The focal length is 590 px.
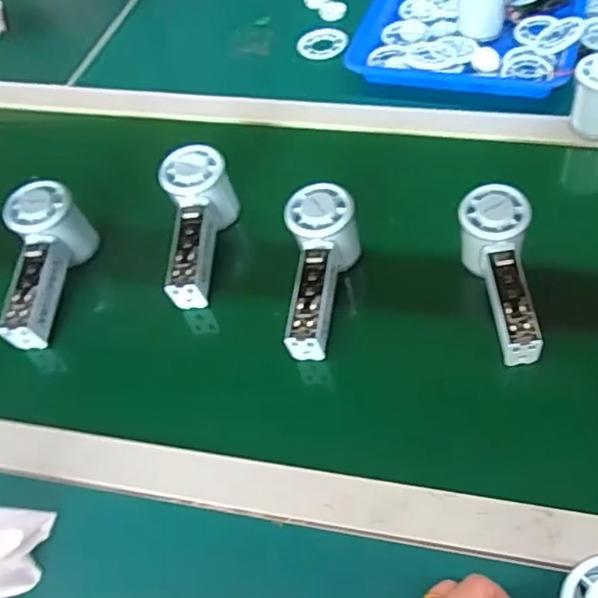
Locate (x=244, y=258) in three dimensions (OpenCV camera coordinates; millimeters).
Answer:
(-49, -32, 661)

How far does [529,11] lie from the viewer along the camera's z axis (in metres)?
0.760

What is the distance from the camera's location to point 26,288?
1.938 ft

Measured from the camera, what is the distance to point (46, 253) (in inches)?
24.06

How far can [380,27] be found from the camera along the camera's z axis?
799mm

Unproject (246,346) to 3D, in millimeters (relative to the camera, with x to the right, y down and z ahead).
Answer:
(-48, 56, 629)

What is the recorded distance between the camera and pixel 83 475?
0.469 m

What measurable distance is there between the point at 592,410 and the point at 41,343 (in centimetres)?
51.0

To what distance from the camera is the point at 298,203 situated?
0.546 metres

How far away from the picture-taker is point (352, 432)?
1.923 ft

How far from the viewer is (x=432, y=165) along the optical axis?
2.429ft

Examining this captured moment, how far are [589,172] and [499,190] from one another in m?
0.216

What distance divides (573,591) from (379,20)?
0.722 m

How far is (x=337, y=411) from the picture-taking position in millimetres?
594

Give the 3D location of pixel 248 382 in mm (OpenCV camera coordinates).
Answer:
(-47, 93, 628)

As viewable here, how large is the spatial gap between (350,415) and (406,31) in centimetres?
48.1

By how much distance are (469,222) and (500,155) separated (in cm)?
25.2
